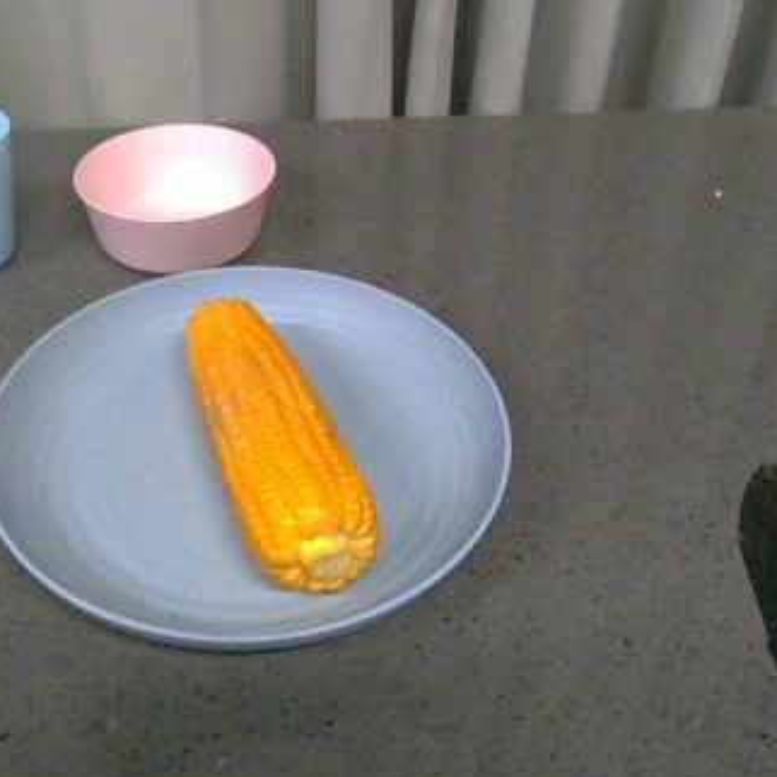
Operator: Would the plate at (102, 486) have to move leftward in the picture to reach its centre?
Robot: no
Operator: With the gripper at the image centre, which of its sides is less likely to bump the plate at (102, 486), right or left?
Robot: right
